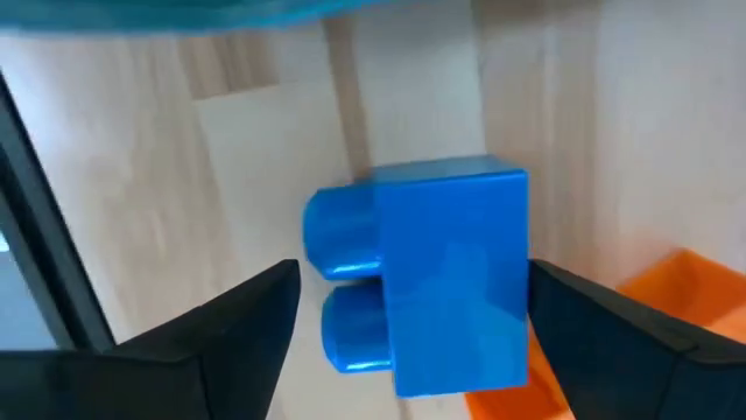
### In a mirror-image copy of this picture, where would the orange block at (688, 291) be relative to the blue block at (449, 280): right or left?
Left.

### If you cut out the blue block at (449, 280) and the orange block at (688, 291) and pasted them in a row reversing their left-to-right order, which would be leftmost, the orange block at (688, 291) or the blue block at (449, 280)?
The orange block.

